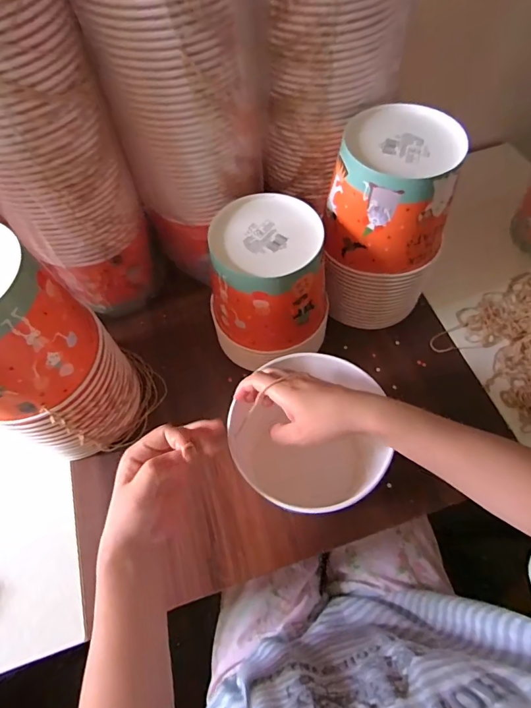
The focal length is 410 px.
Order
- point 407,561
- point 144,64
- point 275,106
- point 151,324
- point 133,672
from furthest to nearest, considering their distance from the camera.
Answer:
point 151,324, point 407,561, point 275,106, point 144,64, point 133,672

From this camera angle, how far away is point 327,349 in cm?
60.3

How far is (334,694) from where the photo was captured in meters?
0.33

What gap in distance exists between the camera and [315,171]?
539 millimetres

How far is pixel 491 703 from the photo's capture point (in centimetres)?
26.1

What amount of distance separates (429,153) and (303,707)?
1.713ft

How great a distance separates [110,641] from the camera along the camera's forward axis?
0.34 metres

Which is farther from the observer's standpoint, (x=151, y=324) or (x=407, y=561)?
(x=151, y=324)

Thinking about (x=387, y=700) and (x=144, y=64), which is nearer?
(x=387, y=700)

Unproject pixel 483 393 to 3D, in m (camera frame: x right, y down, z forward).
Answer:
(0.306, 0.055, 0.570)

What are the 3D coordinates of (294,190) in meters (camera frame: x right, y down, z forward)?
(0.040, -0.228, 0.567)

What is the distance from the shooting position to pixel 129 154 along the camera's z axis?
0.48 metres

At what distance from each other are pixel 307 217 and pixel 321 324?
0.504 feet

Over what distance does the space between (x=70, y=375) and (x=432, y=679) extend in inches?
15.89

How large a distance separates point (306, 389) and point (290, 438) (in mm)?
46

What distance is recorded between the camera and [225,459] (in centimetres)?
51.1

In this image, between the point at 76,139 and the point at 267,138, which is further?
the point at 267,138

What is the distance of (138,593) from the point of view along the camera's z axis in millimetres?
350

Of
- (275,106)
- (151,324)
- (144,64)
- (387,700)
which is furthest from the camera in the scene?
(151,324)

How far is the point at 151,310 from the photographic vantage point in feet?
2.11

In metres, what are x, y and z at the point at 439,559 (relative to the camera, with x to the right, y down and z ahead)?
(0.248, 0.292, 0.579)

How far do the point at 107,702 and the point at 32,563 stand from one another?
8.09 inches

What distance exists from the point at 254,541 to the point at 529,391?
1.354 feet
